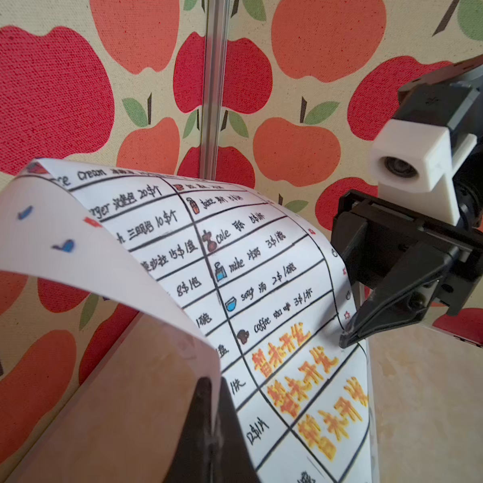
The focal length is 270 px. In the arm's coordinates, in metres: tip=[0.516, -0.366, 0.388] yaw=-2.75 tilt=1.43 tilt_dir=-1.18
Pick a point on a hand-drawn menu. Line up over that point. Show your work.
Hand-drawn menu: at (244, 264)
Where the gripper would land: below the picture
Gap right in the picture: about 0.019 m
Gap up in the picture: about 0.068 m
Picture right, in the arm's axes = (cos(yaw), sin(yaw)) = (cos(-2.75), sin(-2.75)) = (-0.924, -0.382)
Picture up, in the arm's axes = (-sin(yaw), cos(yaw)) = (0.382, -0.924)
Move = gap right * picture right + gap up * picture up = 0.019 * (-0.924, -0.382) + 0.068 * (0.382, -0.924) = (0.008, -0.070) m
Goal = tip + move = (0.516, -0.366) + (0.008, -0.070) = (0.524, -0.436) m
Distance to move = sqrt(0.008^2 + (-0.070)^2) = 0.070 m
Already lined up (within 0.02 m)? 0.070 >= 0.02, so no
